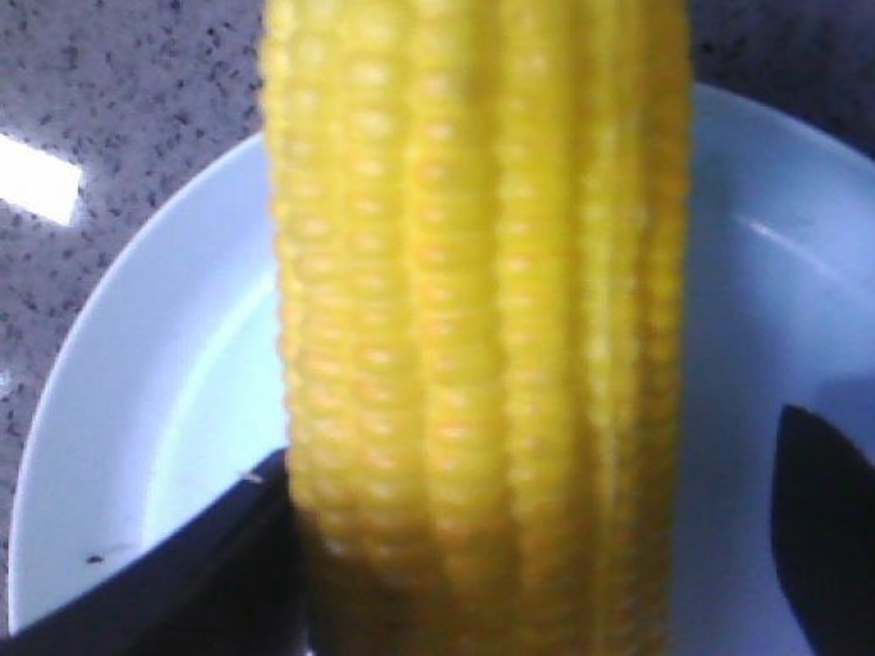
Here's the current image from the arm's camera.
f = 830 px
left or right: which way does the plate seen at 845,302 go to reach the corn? left
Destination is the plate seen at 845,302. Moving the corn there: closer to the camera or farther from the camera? farther
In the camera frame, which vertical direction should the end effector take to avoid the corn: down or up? down
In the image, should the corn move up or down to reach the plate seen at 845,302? down
